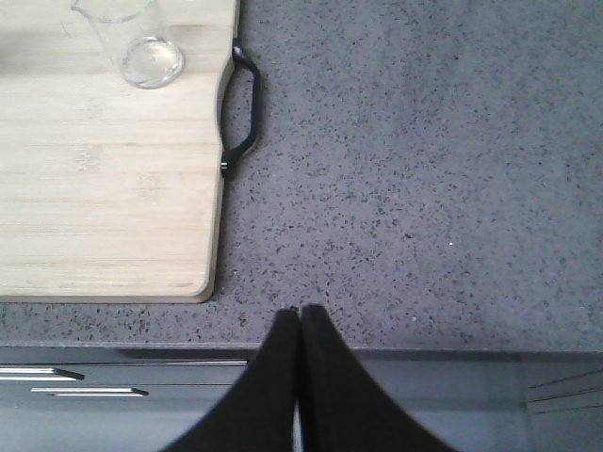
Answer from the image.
Please give distance of point x=453, y=131 from point x=235, y=321.
A: 19.2 cm B: 37.5 cm C: 143.7 cm D: 73.4 cm
A: 19.2 cm
What distance is point x=444, y=16 from the camera at?
A: 36.3 cm B: 67.7 cm
A: 36.3 cm
What's the depth to point x=75, y=177?
A: 13.5 cm B: 6.3 cm C: 28.9 cm
C: 28.9 cm
depth of point x=453, y=131
A: 22.5 cm B: 16.1 cm C: 31.6 cm
C: 31.6 cm
